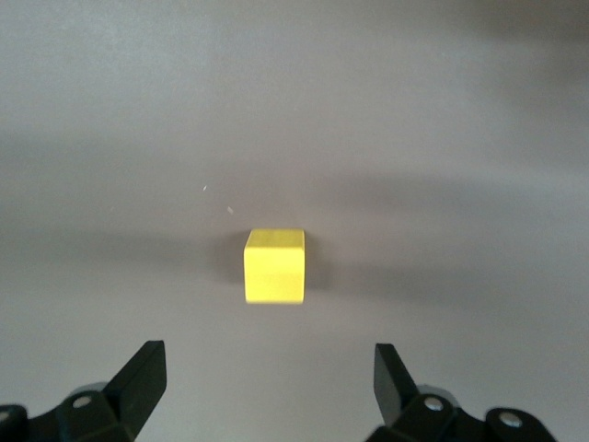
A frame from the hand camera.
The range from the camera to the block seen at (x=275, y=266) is 290 millimeters.
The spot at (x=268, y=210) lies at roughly 329 millimeters from the camera.
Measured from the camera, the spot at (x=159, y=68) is 293 millimeters away.
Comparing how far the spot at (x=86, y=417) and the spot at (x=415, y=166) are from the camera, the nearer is the spot at (x=86, y=417).
